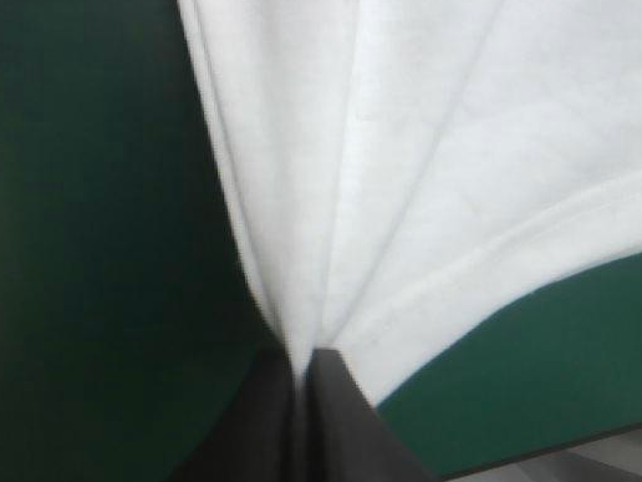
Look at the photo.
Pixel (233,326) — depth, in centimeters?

16.8 centimetres.

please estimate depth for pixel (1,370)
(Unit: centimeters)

15.6 centimetres.

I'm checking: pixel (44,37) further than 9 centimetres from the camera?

Yes.

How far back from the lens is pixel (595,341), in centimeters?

19.8 centimetres.

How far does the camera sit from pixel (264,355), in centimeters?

11.2 centimetres.

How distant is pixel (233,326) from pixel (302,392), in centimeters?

5.8 centimetres.

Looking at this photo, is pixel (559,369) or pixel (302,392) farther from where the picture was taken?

Pixel (559,369).

